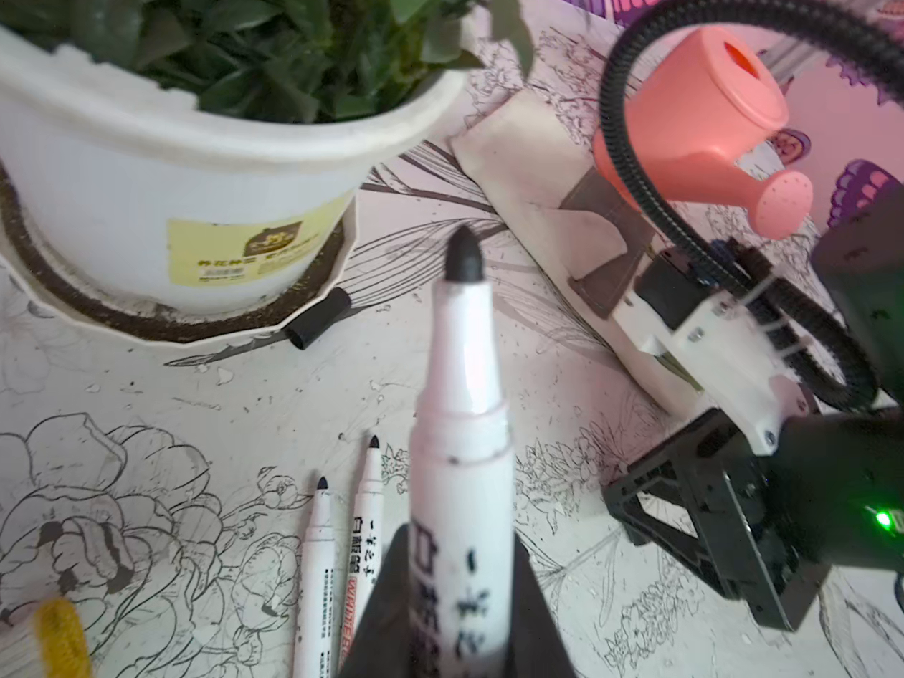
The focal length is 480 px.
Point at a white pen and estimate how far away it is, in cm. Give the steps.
Location: (455, 602)
Endpoints: (409, 472), (513, 472)
Apparent size = 513 - 409 = 104 px
Actual size: about 1.2 cm
Depth = focal length * actual size / apparent size = 480 * 1.2 / 104 = 5.5 cm
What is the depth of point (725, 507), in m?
0.196
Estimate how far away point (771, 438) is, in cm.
20.7
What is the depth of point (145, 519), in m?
0.186
